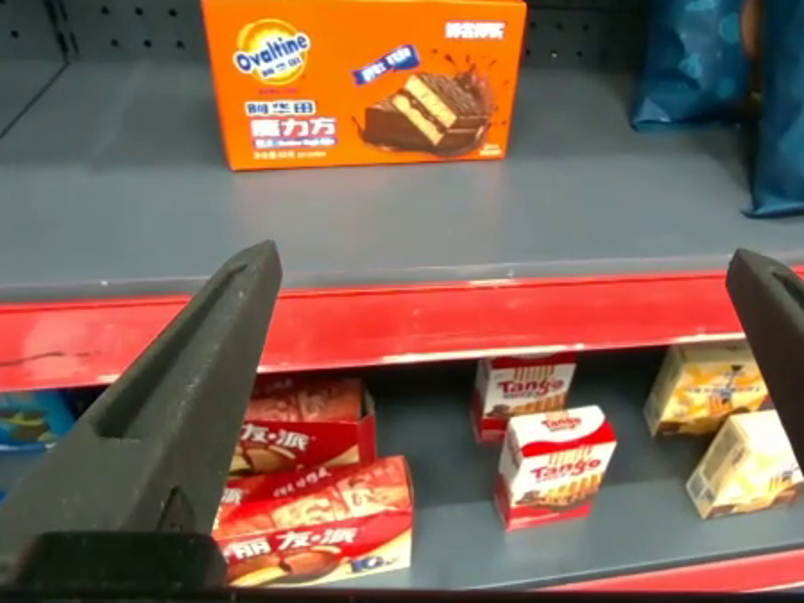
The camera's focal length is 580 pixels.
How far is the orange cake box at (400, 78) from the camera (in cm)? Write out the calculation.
Real size ≈ 17.2 cm
Edge pixels: (214, 72), (517, 82)
Size in the image = √((517 − 214)² + (82 − 72)²) = 303 px
Depth = focal length × real size ÷ size in the image = 580 × 17.2 ÷ 303 = 32.9 cm
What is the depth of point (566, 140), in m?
0.423
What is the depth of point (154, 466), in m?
0.069
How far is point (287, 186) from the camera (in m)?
0.338
